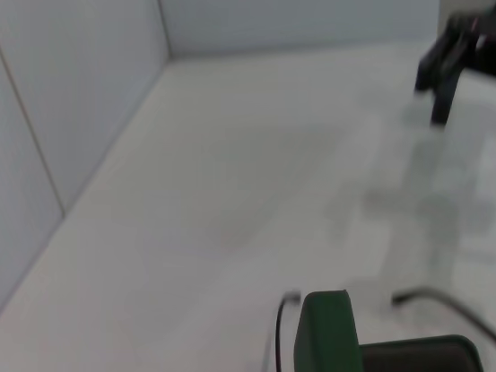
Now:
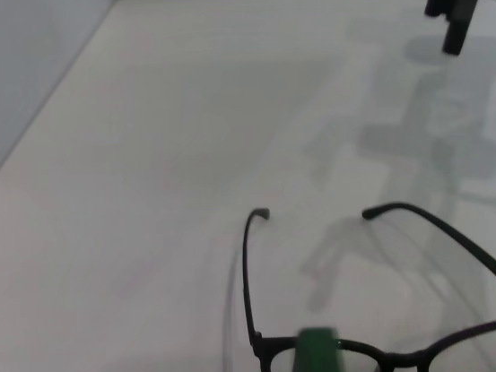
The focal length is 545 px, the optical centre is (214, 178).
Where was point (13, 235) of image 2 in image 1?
[82, 265]
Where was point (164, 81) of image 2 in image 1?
[207, 137]
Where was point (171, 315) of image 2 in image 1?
[215, 327]
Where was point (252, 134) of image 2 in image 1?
[283, 181]
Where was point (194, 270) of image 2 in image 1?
[233, 292]
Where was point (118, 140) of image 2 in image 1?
[169, 187]
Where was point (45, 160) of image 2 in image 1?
[107, 205]
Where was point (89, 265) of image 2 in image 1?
[146, 289]
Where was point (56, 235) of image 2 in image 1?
[118, 264]
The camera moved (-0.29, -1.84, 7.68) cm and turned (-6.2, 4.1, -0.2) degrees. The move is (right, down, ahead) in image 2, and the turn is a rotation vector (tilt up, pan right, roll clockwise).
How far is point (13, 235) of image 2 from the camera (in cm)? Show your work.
Same point in image 1: (82, 265)
Lens distortion: small
With the camera's turn undone = (82, 265) rotated by (6.2, -4.1, 0.2) degrees = (41, 206)
Disparity in y = 206 - 235 = -29 px
Pixels from centre = 206 - 178 = 28 px
Depth = (focal length * move down - pixels from centre * move ahead) / disparity = (545 * (-1.84) - 28 * 7.68) / (-29) = (-1002.8 - 215.04) / (-29) = -1217.84 / (-29) = 42.0 cm
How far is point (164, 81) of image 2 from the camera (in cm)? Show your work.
Same point in image 1: (207, 137)
Lens distortion: small
With the camera's turn undone = (207, 137) rotated by (6.2, -4.1, 0.2) degrees = (168, 77)
Disparity in x = 168 - 164 = 4 px, too small to triangulate
Estimated depth ≈ 56.4 cm
